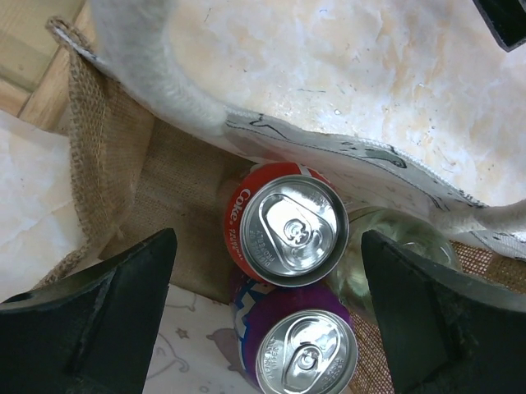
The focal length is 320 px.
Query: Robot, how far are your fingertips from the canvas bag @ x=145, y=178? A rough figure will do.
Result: 14 centimeters.
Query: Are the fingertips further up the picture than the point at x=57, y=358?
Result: Yes.
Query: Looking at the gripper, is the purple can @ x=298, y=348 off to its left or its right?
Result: Right.
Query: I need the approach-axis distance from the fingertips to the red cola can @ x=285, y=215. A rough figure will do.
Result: 1 centimeter.
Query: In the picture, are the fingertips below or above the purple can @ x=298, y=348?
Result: In the picture, the fingertips are above the purple can @ x=298, y=348.
